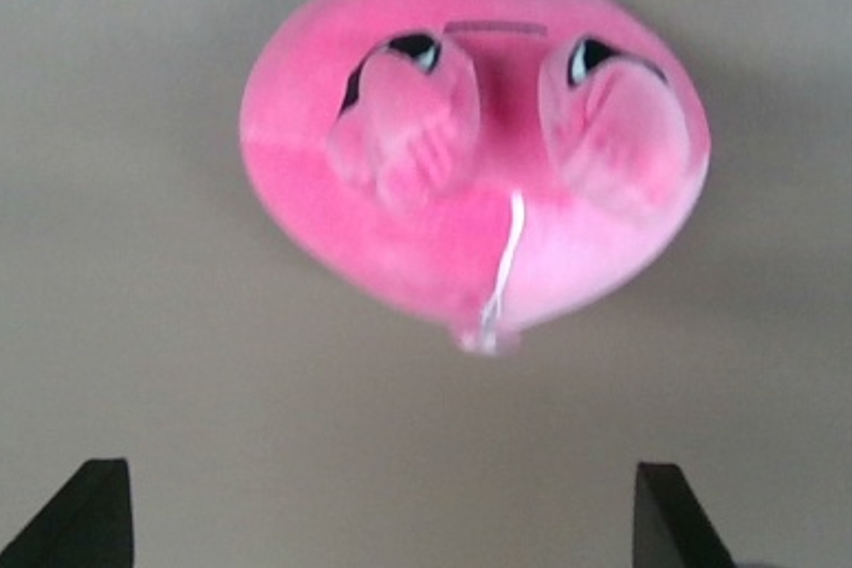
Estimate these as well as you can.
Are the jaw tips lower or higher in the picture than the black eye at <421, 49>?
Lower.
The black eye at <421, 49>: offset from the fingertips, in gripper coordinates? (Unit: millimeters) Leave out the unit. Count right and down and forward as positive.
[+6, -95, +90]
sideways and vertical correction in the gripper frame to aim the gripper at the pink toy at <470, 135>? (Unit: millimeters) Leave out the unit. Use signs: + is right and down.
[+20, -70]
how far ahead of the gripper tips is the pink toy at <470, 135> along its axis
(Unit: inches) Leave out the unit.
3.6
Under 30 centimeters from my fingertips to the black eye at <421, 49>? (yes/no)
Yes.
